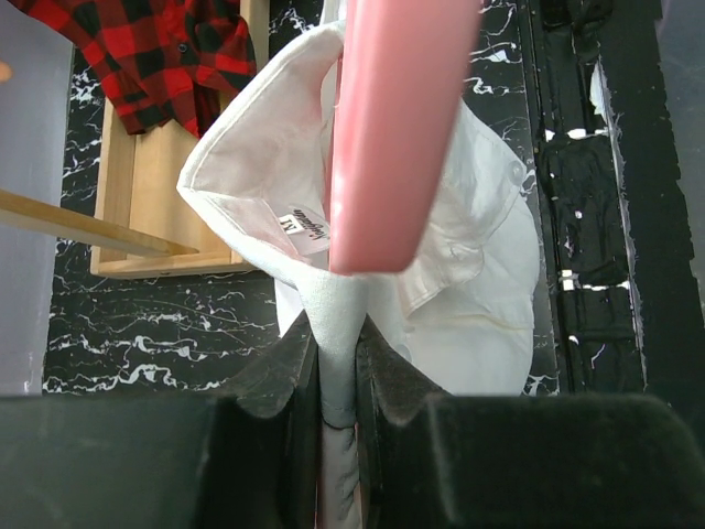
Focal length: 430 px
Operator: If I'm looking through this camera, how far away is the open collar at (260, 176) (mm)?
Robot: approx. 154 millimeters
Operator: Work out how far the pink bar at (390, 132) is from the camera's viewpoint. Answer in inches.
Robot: approx. 3.1 inches
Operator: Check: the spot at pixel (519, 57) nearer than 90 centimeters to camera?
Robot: yes
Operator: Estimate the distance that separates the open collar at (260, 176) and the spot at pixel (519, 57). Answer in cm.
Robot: approx. 46.1 centimeters
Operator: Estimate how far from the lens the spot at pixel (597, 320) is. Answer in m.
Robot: approx. 0.427 meters
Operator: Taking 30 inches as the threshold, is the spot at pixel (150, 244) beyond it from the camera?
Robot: no
